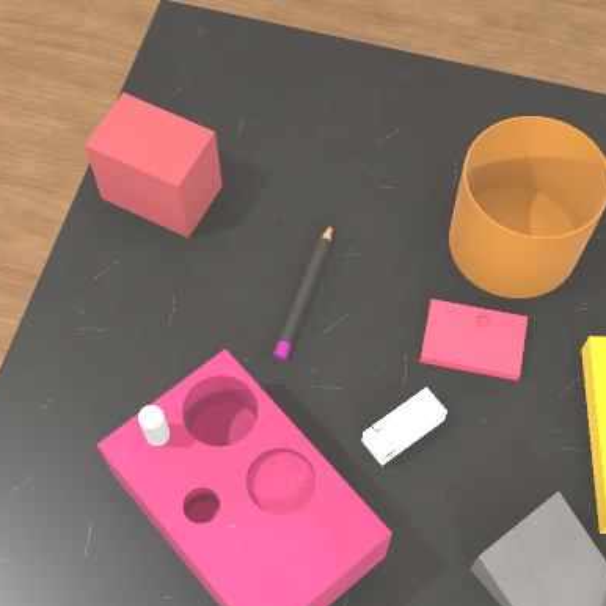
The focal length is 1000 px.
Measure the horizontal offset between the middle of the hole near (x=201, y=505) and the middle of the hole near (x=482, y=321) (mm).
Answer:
~227 mm
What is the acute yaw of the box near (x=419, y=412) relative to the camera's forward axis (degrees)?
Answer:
~54 degrees
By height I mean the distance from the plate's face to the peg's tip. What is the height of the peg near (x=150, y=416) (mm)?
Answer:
~29 mm
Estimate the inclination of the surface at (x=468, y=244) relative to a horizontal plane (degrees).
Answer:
~89 degrees
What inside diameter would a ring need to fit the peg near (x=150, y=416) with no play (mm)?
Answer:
~14 mm
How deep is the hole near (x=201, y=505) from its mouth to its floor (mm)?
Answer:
~26 mm
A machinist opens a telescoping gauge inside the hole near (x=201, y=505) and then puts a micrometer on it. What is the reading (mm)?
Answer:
~21 mm
